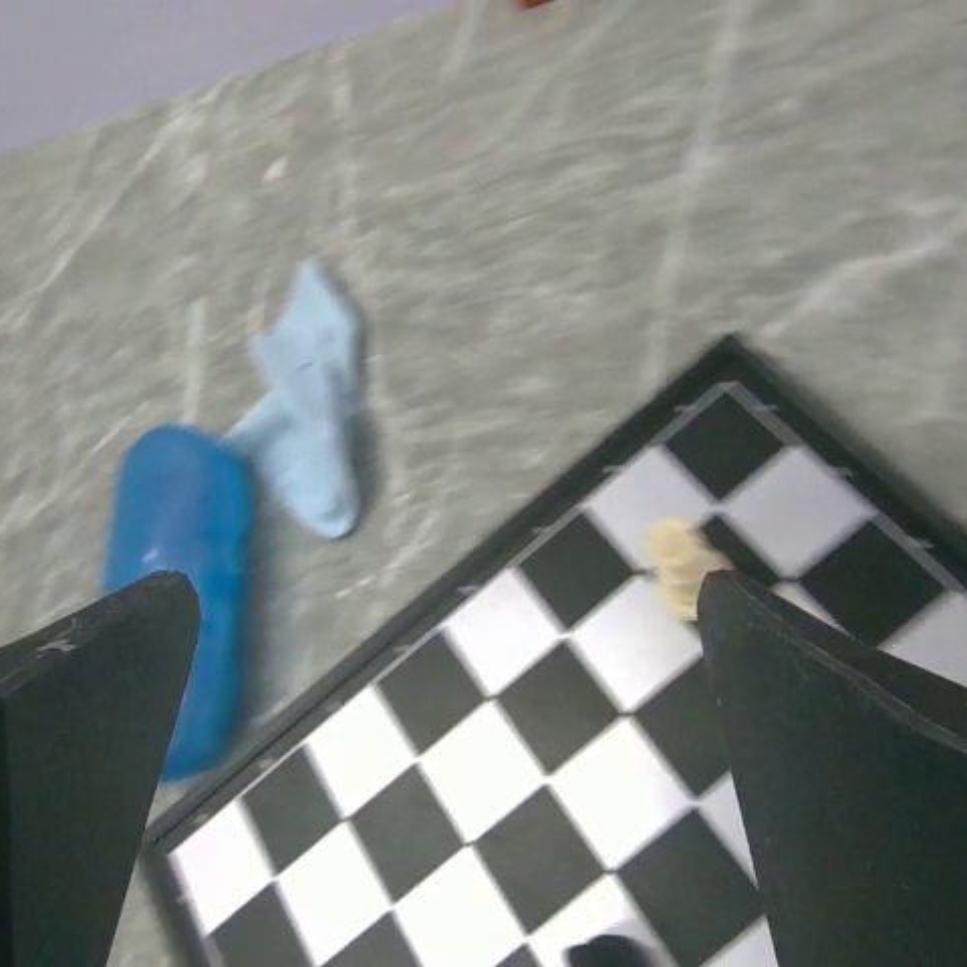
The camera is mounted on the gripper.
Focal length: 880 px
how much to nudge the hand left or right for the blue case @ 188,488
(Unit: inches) Probably 5 in to the left.
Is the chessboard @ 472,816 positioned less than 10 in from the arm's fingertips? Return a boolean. True
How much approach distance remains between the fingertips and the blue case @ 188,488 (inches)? Approximately 7 in.
